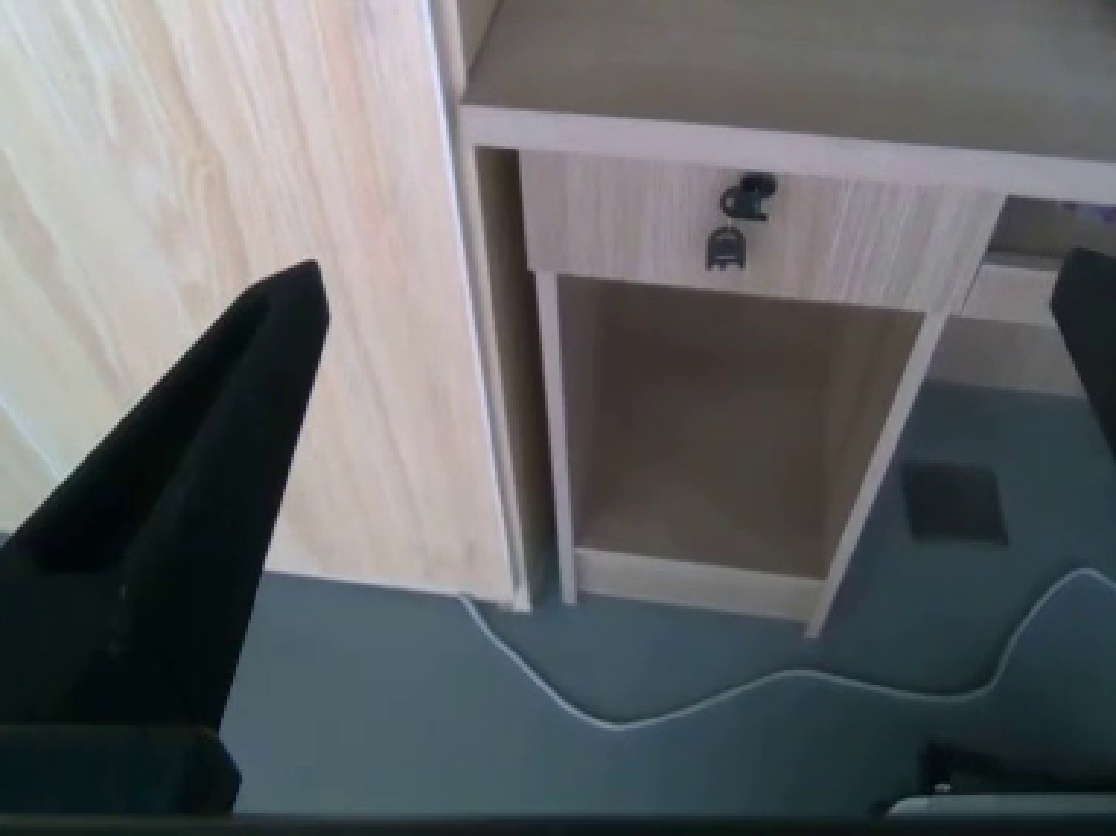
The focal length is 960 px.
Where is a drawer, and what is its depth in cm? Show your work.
Position in the image: (872, 243)
Edges: (526, 213), (979, 253)
Span in pixels = √((979 - 526)² + (253 - 213)²) = 455 px
Physical span ≈ 28.9 cm
Depth = focal length · physical span / span in pixels = 960 · 28.9 / 455 = 61.0 cm
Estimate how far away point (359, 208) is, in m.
0.631
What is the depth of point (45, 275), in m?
0.746
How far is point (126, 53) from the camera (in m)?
0.562
